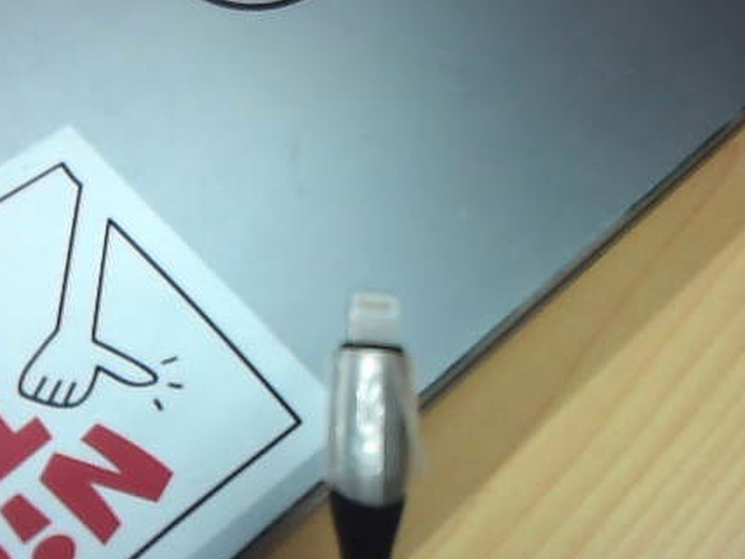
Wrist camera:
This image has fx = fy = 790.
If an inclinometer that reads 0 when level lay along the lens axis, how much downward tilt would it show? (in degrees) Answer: 59°
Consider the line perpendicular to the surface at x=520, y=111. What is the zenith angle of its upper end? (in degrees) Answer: 1°
